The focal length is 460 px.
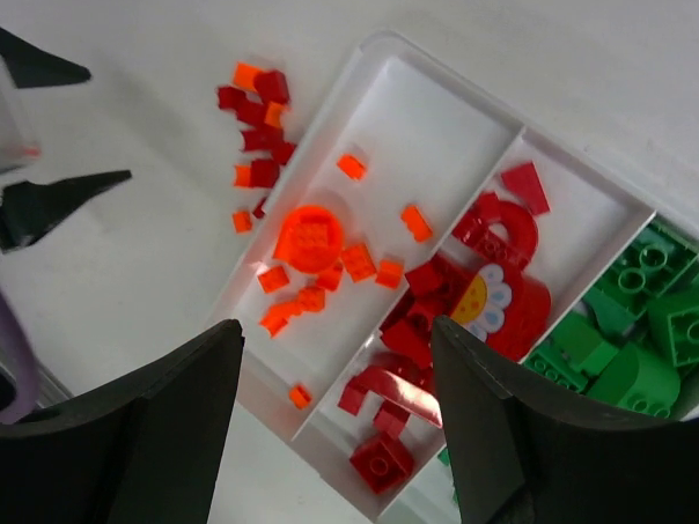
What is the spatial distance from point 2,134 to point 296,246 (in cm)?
19.1

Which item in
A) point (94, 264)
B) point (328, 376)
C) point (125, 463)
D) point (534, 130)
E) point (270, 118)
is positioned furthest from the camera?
point (94, 264)

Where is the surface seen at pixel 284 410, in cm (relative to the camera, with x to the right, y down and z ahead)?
(-5.0, 11.3, 34.7)

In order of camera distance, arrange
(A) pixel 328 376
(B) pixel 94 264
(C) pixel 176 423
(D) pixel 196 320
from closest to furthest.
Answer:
(C) pixel 176 423 → (A) pixel 328 376 → (D) pixel 196 320 → (B) pixel 94 264

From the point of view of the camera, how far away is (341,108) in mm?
289

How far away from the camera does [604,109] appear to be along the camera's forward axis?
268 mm

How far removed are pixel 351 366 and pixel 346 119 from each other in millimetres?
172

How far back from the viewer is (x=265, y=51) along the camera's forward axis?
0.33 metres

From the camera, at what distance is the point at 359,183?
31.4cm

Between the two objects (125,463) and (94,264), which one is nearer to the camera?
(125,463)

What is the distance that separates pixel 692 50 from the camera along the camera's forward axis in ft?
0.83

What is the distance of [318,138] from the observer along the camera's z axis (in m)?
0.29

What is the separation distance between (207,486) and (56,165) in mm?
391

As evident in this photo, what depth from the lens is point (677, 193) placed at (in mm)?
262

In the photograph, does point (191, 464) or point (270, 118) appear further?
point (270, 118)

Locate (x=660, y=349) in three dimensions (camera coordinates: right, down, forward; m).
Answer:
(0.168, 0.048, 0.243)

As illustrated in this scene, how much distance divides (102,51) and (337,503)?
0.41m

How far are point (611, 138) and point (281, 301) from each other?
9.58 inches

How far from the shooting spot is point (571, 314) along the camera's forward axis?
257mm

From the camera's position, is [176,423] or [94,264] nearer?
[176,423]

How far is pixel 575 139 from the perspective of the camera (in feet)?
0.90

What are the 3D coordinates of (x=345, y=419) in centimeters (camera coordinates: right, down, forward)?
(-0.3, 11.9, 34.2)

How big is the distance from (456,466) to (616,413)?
2.14 inches
